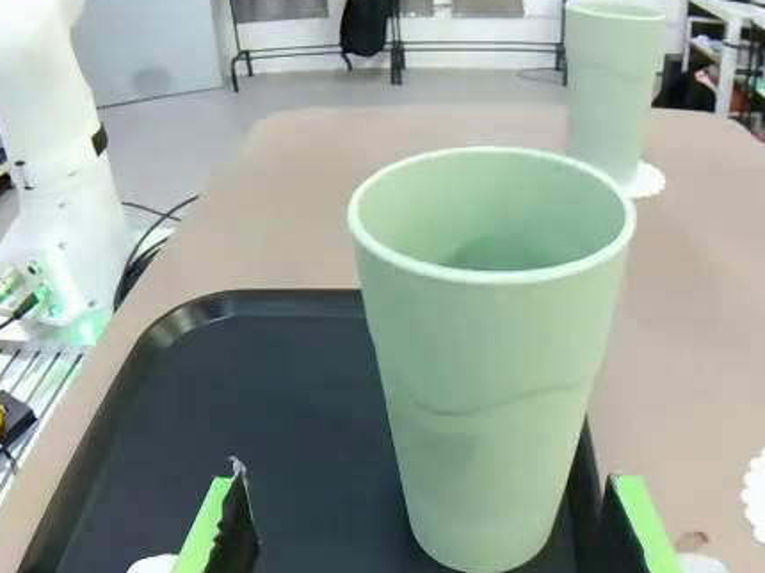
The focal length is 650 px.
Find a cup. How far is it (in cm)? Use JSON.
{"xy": [497, 363], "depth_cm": 17.4}
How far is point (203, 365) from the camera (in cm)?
38.1
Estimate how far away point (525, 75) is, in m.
3.846
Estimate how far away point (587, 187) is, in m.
0.207
